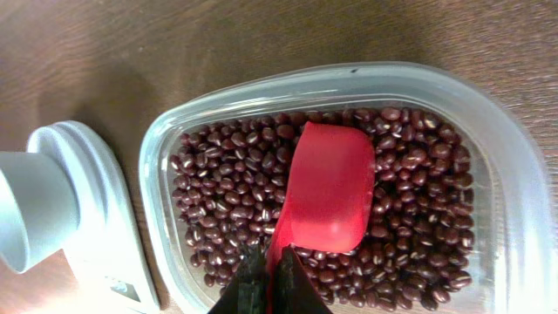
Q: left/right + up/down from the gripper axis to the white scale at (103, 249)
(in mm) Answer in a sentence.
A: In gripper coordinates, pointing the fingers straight at the white scale at (103, 249) calls for a shift of 186 mm to the left and 143 mm down.
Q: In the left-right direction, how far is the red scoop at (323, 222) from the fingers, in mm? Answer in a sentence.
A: The off-center distance of the red scoop at (323, 222) from the gripper centerline is 17 mm to the right.
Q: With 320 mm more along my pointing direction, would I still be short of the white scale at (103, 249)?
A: no
